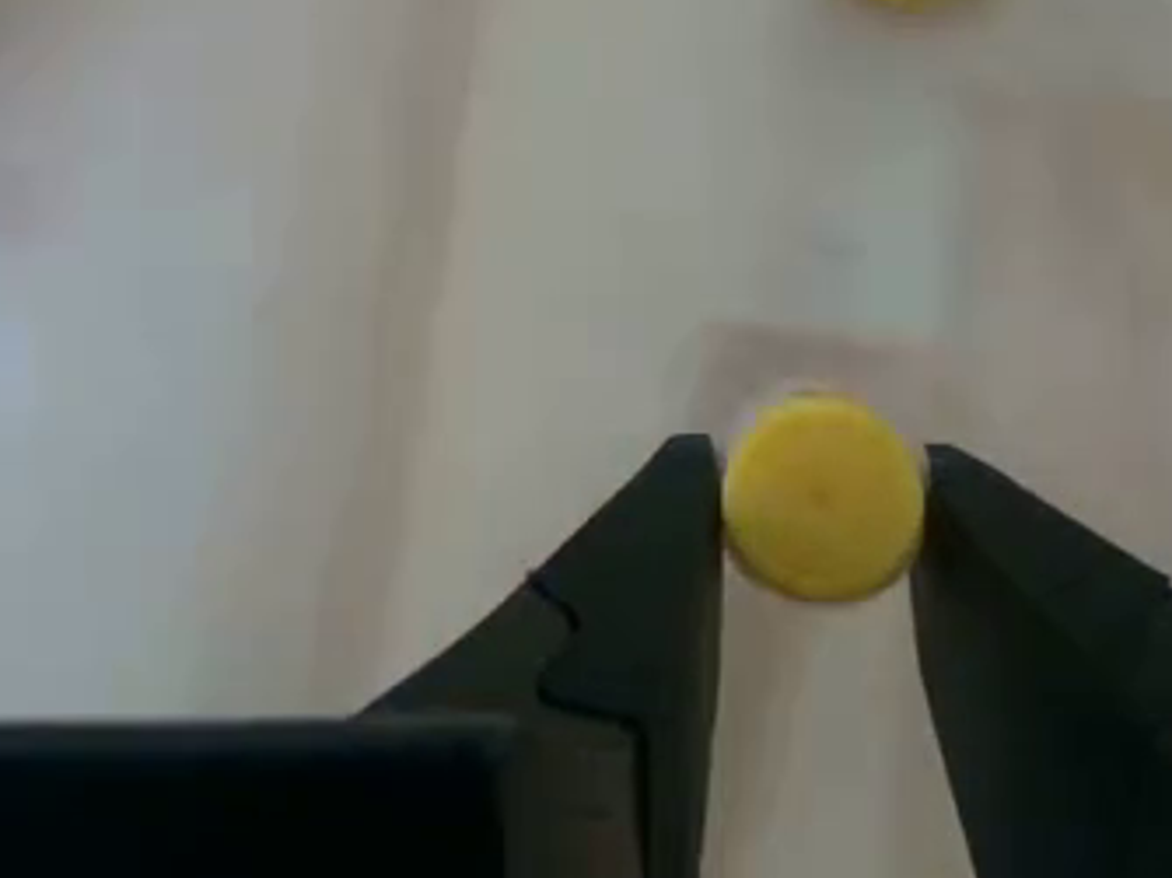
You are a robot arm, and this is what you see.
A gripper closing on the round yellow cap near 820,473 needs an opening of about 0.016 meters.
